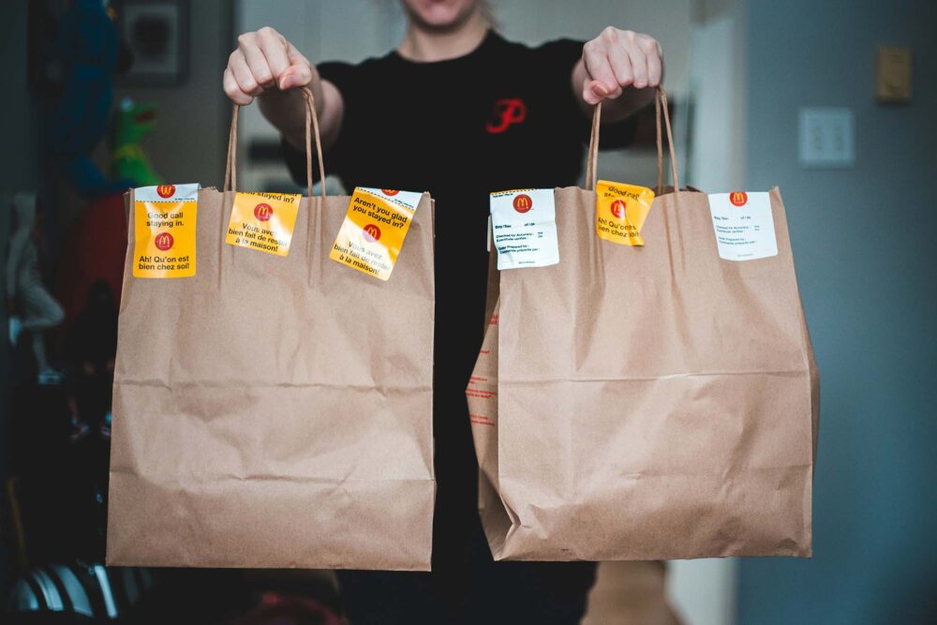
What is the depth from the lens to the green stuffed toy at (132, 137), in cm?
150.8
